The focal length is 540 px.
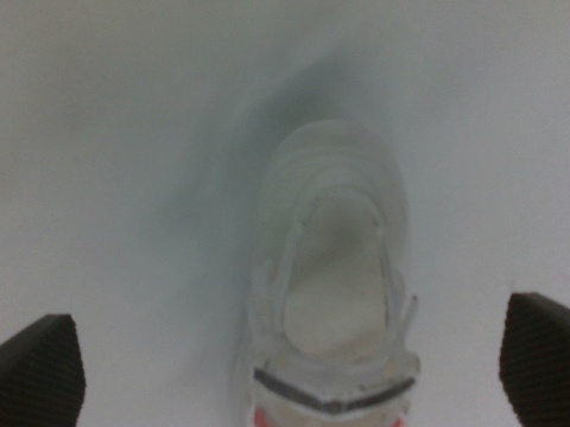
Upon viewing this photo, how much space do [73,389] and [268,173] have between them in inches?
3.59

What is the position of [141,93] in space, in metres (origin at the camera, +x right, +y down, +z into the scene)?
(-0.047, -0.039, 0.175)

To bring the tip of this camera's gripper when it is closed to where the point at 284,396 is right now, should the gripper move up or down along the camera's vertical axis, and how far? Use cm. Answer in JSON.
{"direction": "down", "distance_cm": 3.1}

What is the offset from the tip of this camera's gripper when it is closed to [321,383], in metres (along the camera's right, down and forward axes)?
(0.011, 0.028, 0.061)

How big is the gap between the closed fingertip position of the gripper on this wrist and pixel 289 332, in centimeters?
7.1

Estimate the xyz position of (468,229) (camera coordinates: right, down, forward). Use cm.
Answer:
(6.1, 0.5, 18.2)

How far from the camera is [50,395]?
104mm

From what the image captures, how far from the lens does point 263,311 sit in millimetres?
187

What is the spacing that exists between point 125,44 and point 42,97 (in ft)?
0.108

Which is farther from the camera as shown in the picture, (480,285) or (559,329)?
(480,285)

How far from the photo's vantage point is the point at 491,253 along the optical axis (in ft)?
0.601

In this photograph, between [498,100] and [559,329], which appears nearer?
[559,329]

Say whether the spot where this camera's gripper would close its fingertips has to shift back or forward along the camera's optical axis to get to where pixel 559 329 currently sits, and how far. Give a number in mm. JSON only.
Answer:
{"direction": "back", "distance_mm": 21}

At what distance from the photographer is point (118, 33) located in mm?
172

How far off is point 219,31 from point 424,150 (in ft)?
0.252

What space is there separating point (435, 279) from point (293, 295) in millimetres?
49

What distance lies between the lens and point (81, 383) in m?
0.118

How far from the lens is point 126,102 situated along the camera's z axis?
0.175 m

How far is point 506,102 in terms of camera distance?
0.174m

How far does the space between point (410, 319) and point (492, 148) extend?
0.209ft

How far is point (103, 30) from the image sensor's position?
6.76 inches

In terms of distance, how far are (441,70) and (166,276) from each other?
4.46 inches

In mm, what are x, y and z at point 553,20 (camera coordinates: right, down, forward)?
(83, -60, 170)

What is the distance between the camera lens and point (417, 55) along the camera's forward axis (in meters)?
0.172
